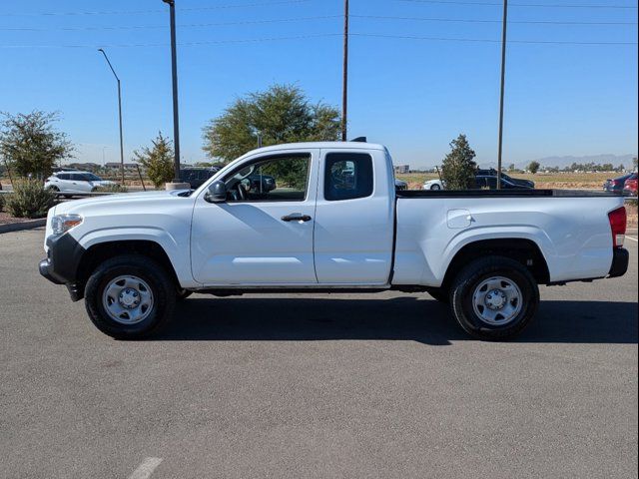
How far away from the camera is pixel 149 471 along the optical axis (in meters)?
3.11

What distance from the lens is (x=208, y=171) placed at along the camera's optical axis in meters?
29.4

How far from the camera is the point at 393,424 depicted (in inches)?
144

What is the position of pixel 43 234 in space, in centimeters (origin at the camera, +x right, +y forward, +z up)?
(-728, 1426, 14)

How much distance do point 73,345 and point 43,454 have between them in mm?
2185

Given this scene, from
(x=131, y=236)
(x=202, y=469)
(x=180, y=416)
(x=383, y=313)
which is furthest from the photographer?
(x=383, y=313)

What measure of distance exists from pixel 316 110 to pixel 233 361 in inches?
1309

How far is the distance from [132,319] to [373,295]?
336 cm

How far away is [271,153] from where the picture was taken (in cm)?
562

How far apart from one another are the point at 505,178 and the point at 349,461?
32.6m

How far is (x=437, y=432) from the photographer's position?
3.56m

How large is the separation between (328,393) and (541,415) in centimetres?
153

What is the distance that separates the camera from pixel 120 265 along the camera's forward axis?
5.40 m

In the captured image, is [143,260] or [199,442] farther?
[143,260]

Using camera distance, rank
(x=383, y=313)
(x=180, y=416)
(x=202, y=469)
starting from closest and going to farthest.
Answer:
(x=202, y=469)
(x=180, y=416)
(x=383, y=313)

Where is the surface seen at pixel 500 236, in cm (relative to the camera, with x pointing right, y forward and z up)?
(177, 528, 3)

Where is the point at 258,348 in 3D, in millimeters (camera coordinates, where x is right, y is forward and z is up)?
(-593, 5223, -1057)

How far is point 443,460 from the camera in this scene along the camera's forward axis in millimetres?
3221

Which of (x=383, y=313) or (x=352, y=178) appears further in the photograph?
(x=383, y=313)

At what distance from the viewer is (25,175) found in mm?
24781

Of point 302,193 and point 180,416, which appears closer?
point 180,416

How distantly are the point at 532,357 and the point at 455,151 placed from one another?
18.3m

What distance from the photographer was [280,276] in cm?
544
